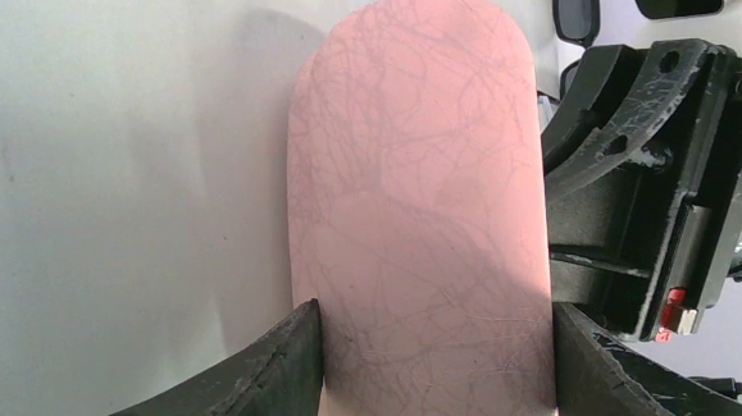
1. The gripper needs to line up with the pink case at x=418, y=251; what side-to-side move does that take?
left by 5 mm
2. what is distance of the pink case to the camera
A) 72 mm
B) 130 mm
B)
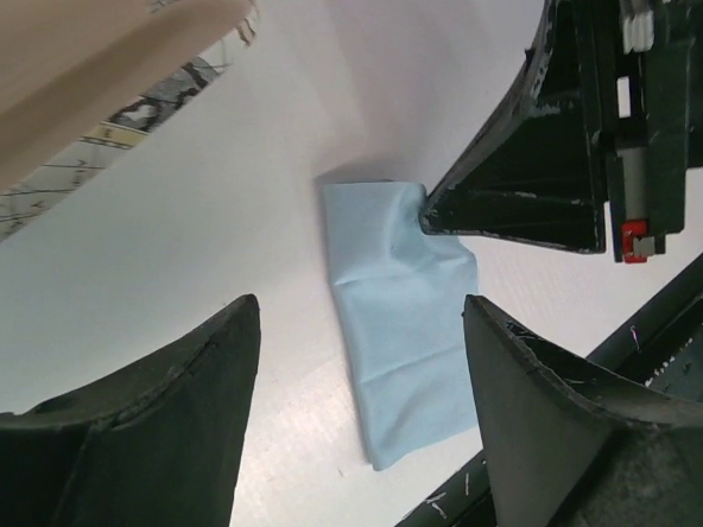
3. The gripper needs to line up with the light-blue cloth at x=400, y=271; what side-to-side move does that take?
right by 18 mm
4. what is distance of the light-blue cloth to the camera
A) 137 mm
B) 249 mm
B)
